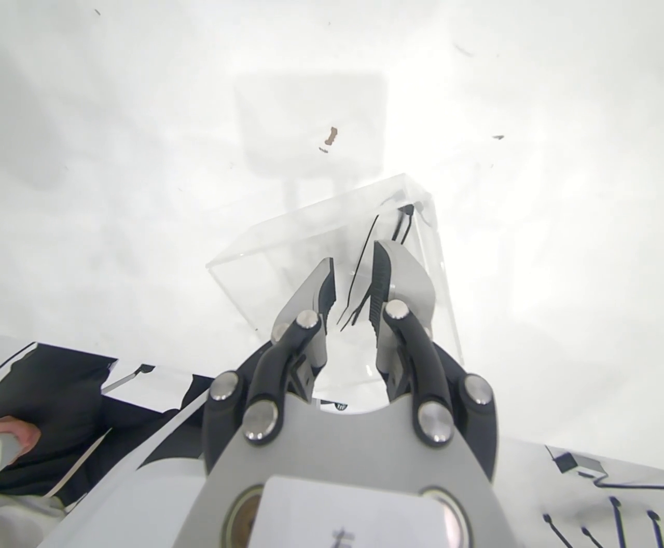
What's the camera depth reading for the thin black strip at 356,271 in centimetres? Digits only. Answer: 14.2
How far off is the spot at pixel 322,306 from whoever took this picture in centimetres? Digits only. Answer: 9.5
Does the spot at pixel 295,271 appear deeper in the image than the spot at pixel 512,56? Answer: yes
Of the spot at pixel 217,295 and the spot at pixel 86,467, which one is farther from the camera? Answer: spot at pixel 86,467
